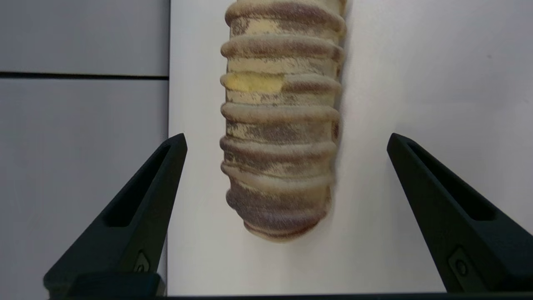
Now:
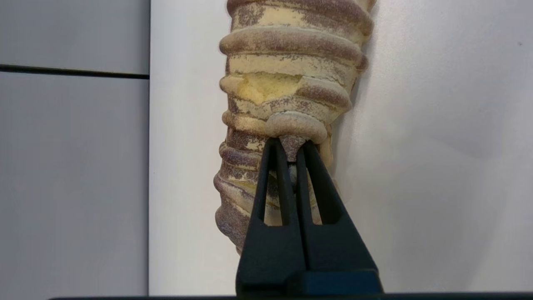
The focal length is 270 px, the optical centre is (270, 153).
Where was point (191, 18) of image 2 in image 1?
[205, 26]
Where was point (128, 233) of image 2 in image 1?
hidden
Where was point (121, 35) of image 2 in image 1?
[144, 42]
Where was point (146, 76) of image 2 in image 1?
[166, 78]
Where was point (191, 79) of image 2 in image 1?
[205, 81]
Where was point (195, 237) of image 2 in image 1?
[208, 221]
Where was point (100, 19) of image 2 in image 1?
[126, 29]
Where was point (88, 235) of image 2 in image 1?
hidden
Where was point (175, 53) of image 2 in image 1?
[191, 57]
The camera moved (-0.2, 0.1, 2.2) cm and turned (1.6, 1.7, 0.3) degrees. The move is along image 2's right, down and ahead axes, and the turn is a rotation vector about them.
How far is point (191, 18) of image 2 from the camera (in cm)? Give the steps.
Match in image 1: (205, 26)
Lens distortion: small
Without the rotation = (205, 26) rotated by (-1.6, -1.7, -0.3) degrees = (197, 35)
Parallax in y = 35 − 18 = 17 px
Pixels from centre = 35 − 153 = -118 px
Depth = (focal length × move down − pixels from centre × move ahead) / parallax = (270 × 0.1 − (-118) × 2.2) / 17 = (27 − (-259.6)) / 17 = 286.6 / 17 = 16.9 cm
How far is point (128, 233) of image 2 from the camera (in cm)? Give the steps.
Match in image 1: hidden, so can't triangulate
Depth by eye ≈ 20.8 cm
